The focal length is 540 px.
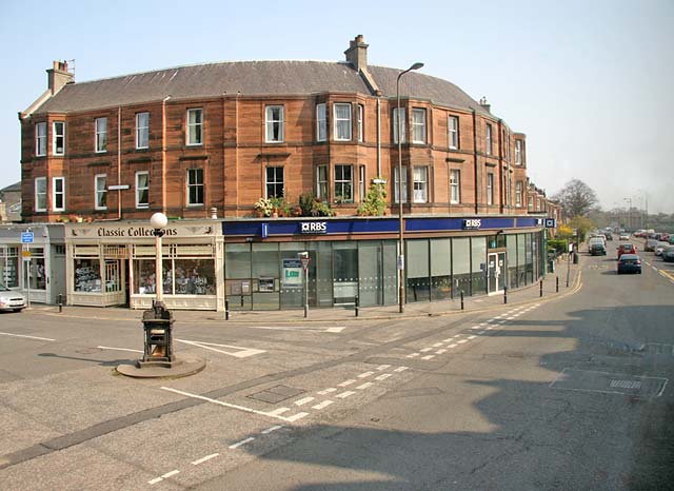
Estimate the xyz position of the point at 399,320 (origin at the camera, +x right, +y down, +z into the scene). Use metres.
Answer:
(2.82, 3.39, 24.23)

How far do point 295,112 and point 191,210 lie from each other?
776 centimetres

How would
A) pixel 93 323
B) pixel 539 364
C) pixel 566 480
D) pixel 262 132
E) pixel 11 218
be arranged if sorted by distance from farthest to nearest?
pixel 11 218 > pixel 262 132 > pixel 93 323 > pixel 539 364 > pixel 566 480

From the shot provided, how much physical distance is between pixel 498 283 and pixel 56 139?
94.7ft

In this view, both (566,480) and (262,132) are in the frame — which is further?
(262,132)

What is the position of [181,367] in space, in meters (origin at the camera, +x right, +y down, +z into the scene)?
(-4.23, 3.31, 14.65)

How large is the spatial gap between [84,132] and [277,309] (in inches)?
631

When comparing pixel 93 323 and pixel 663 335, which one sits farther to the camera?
pixel 93 323

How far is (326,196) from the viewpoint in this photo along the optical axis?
29.0 meters

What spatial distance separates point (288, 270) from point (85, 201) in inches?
538

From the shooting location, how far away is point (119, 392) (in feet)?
41.2

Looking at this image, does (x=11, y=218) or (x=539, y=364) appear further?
(x=11, y=218)

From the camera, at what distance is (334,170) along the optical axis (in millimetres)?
28812

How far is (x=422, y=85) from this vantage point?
112 ft

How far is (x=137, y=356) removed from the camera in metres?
16.6

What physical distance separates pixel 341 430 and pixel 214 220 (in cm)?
1914

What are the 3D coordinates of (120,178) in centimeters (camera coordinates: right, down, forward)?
(-1233, -381, 3069)

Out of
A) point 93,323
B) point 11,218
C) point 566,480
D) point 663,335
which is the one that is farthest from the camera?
point 11,218

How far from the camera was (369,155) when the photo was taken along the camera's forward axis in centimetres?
2988

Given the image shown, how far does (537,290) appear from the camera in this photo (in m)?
35.3

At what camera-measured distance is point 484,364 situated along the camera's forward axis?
15.1m

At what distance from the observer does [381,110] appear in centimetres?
3033

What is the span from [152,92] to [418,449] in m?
29.2
